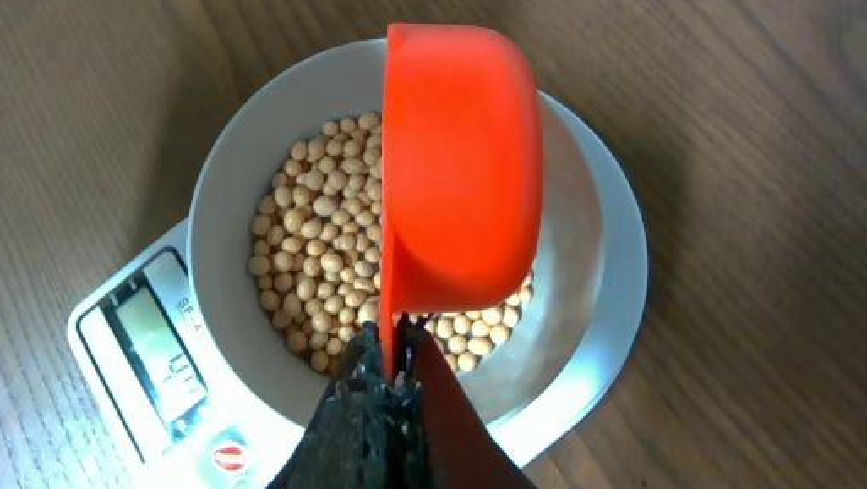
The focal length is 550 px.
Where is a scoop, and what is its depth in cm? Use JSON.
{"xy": [460, 181], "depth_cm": 9.0}
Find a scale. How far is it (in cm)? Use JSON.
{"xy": [190, 440], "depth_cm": 20.9}
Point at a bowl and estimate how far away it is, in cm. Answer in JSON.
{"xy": [330, 88], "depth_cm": 18.3}
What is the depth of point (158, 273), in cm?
22.6
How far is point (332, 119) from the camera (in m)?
0.20
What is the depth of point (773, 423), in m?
0.20
